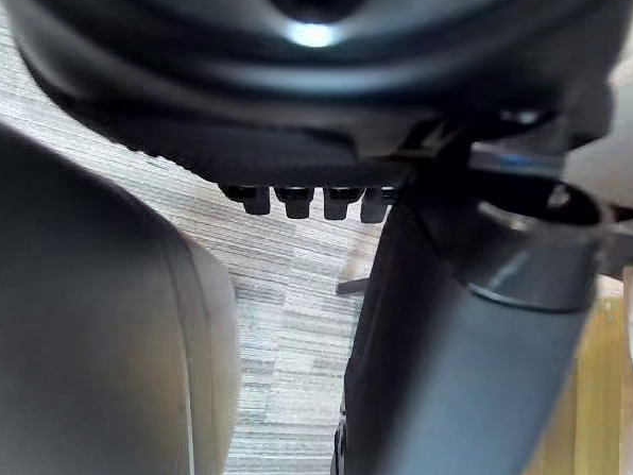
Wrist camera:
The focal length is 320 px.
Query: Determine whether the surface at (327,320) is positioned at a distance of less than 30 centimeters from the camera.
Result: no
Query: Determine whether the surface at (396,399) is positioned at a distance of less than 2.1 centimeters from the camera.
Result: no
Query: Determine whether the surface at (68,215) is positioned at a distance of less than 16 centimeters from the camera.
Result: yes
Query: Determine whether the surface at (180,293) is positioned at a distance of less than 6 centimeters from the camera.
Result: no
